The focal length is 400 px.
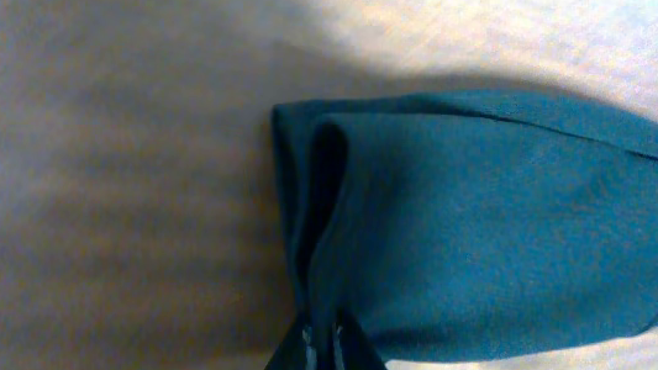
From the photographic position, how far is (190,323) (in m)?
0.086

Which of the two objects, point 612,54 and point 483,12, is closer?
point 483,12

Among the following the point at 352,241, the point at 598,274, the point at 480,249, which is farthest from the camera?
the point at 598,274

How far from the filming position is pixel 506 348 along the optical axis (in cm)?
12.8

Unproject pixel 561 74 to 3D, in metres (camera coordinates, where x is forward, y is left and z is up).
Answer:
(0.144, -0.084, 0.040)

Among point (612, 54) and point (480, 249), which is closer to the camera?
point (480, 249)

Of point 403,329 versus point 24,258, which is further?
point 403,329

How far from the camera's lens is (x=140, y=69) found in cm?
8.4

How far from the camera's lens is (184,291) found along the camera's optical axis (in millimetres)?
86

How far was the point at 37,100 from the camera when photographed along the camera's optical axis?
0.076 meters

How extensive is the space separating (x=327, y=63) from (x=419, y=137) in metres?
0.032

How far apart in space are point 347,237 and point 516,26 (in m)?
0.095

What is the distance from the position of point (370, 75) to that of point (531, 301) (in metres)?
0.092

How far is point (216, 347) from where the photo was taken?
89mm

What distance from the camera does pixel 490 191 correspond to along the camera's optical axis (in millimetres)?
125

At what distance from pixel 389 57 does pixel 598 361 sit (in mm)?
137

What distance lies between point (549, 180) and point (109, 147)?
0.435 ft

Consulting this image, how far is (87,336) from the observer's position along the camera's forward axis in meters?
0.078

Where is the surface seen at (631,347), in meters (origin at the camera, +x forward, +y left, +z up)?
(0.159, -0.121, -0.065)

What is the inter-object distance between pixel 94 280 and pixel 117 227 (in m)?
0.011

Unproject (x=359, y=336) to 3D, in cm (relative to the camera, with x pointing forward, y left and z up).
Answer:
(7.7, -0.6, -2.9)

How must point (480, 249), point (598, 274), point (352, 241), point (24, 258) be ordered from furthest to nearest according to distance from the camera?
point (598, 274)
point (480, 249)
point (352, 241)
point (24, 258)

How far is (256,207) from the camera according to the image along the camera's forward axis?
0.308 feet
